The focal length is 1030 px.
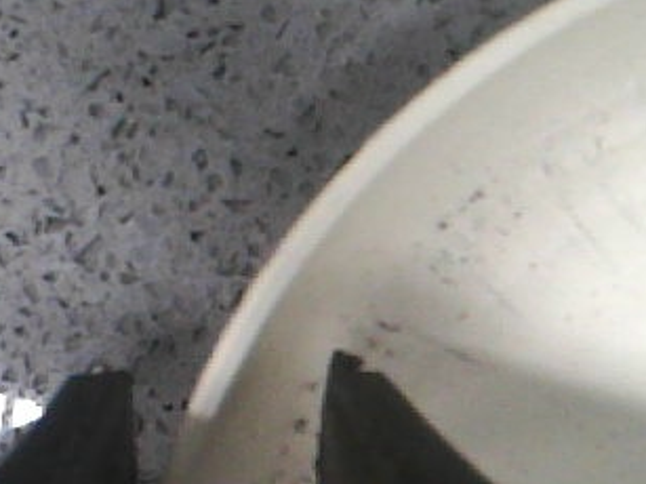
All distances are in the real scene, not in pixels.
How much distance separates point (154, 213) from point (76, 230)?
0.036ft

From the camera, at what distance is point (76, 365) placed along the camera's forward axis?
0.14m

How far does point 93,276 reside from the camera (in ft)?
0.45

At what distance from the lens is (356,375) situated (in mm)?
119

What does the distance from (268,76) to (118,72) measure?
21 mm

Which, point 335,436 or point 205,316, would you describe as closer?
point 335,436

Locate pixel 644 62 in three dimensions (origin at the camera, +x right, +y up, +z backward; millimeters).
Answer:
(39, 22, -131)

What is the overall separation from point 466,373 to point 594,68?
0.04m

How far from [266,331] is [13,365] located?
0.04 meters

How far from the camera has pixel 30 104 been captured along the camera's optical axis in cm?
13.8

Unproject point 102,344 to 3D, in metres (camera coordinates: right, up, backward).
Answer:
(-0.030, -0.014, -0.138)

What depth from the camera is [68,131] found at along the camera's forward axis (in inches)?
5.44

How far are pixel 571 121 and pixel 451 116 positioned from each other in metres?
0.01

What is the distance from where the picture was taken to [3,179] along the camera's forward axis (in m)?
0.14

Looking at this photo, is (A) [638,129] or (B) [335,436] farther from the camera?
(A) [638,129]

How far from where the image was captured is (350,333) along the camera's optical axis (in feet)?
0.44

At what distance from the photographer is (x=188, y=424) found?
12.6cm

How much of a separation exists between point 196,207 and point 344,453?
4.6cm

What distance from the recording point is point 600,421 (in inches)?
5.50

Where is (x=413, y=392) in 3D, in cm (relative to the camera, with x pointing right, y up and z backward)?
(1.2, -2.0, -13.7)
